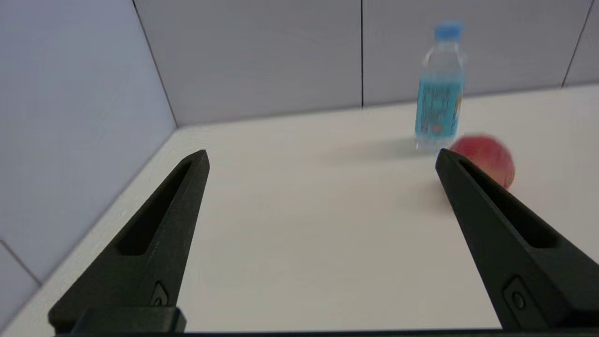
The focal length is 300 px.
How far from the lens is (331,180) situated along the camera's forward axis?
421 mm

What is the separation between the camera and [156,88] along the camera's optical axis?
0.589 m

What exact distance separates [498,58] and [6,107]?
2.461 ft

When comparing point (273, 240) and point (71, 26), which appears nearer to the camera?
point (273, 240)

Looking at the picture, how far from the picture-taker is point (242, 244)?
33.7 cm

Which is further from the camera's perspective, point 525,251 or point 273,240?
point 273,240

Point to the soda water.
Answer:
[440,89]

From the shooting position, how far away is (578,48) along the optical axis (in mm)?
568

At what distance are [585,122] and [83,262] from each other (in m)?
0.731

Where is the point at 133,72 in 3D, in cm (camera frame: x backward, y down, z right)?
(-51.7, -17.3, -29.5)

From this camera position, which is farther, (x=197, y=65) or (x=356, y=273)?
(x=197, y=65)

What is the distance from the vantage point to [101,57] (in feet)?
1.452

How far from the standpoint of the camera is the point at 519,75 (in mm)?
597

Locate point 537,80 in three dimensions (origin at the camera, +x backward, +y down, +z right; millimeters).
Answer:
(-603, -185, 471)

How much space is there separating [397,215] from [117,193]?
15.85 inches

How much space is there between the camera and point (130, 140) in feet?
1.613

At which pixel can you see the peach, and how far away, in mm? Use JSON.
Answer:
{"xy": [486, 158], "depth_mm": 312}

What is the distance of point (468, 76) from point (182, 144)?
0.581m

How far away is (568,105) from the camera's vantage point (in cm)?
53.3
